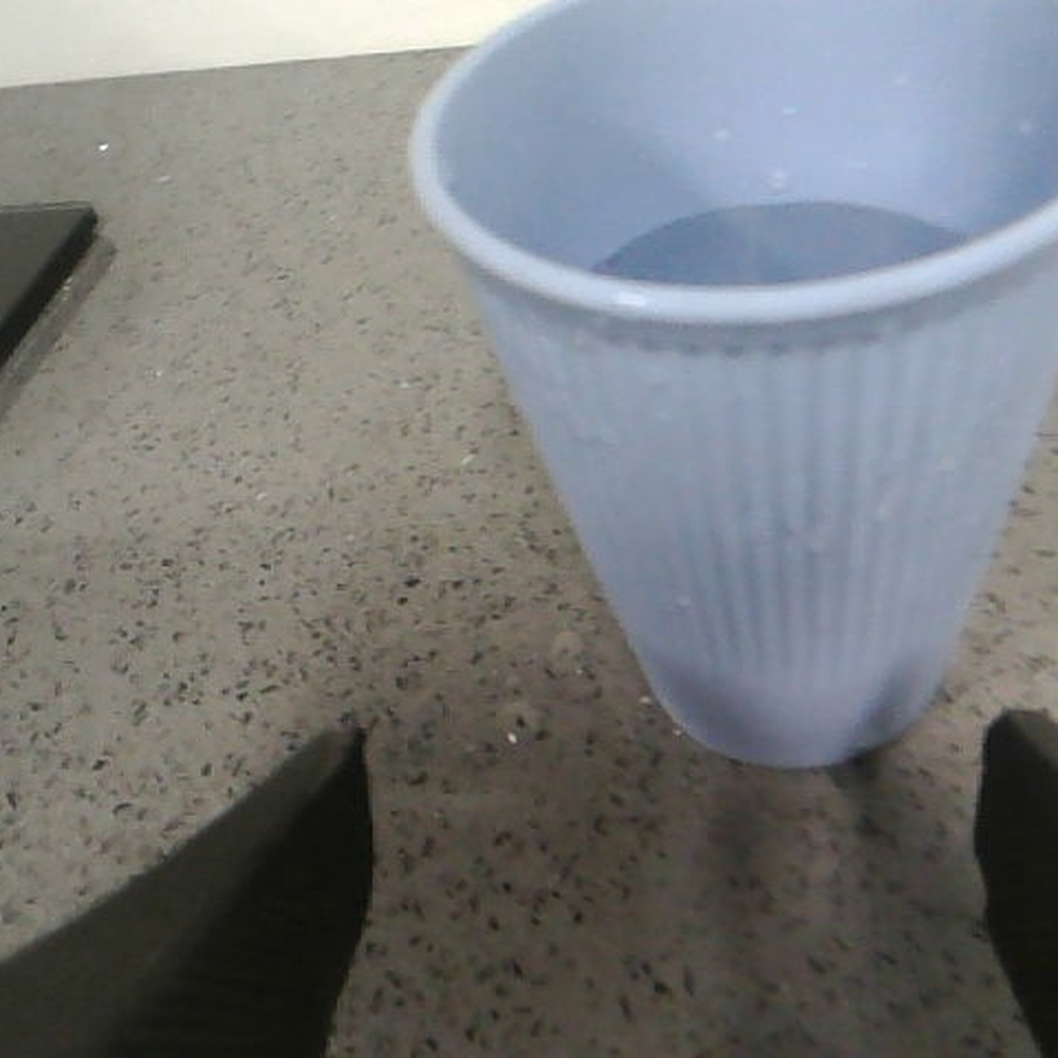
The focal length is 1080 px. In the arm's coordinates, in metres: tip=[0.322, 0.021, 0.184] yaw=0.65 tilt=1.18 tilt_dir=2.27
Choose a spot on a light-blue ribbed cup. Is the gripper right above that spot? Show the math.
Light-blue ribbed cup: pixel (787, 461)
Where the gripper would land: (745, 1015)
Error right in the picture ≈ 0.016 m
Error up in the picture ≈ 0.023 m
Picture right, in the arm's axes = (cos(yaw), sin(yaw)) = (cos(0.65), sin(0.65)) = (0.796, 0.605)
Picture up, in the arm's axes = (-sin(yaw), cos(yaw)) = (-0.605, 0.796)
Move = error right * picture right + error up * picture up = 0.016 * (0.796, 0.605) + 0.023 * (-0.605, 0.796) = (-0.001, 0.028) m
Goal = tip + move = (0.322, 0.021) + (-0.001, 0.028) = (0.321, 0.049) m
Distance to move = sqrt((-0.001)^2 + 0.028^2) = 0.028 m
Lined up (within 0.02 m)? 0.028 >= 0.02, so no
